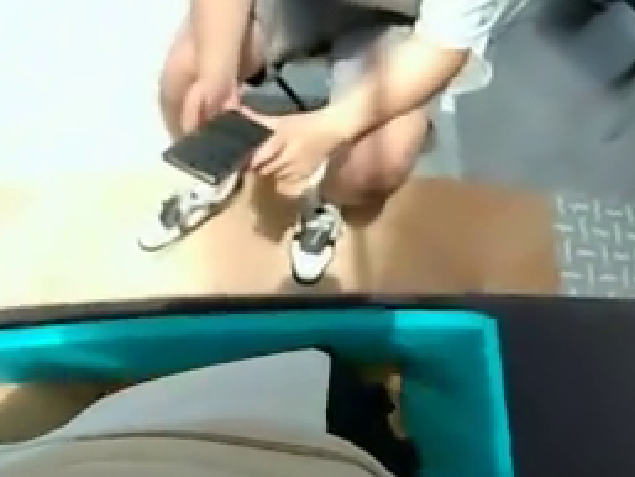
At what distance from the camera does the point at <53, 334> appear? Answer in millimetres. 205
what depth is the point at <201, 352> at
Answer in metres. 0.242
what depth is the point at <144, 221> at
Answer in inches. 39.0
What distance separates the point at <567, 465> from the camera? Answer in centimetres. 36.2
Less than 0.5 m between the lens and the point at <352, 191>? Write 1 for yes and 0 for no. 0
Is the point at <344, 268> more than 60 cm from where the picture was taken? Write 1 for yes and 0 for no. 1
